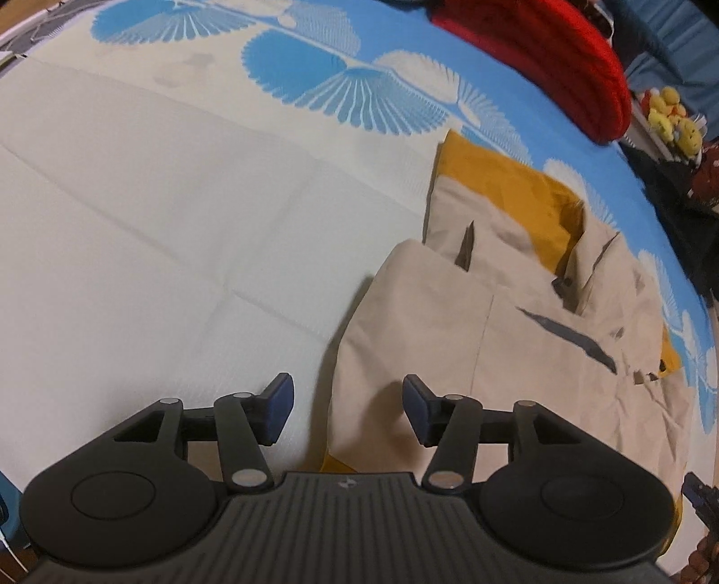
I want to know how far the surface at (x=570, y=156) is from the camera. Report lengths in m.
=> Approximately 0.506 m
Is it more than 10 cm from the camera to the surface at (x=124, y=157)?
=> Yes
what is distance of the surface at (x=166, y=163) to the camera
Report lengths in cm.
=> Approximately 21.9 cm
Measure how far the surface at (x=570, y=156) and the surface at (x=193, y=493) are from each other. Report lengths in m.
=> Approximately 0.723 m
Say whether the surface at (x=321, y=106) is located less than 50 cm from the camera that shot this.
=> Yes
